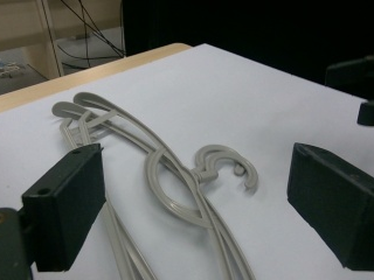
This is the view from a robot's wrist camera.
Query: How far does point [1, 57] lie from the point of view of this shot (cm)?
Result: Looks like 200.3 cm.
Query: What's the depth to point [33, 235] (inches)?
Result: Roughly 2.5 in from the viewpoint.
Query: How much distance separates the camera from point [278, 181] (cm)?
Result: It's 32.4 cm away.
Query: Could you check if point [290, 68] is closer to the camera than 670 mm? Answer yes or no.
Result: no
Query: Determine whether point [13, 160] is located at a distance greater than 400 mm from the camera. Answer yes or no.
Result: no
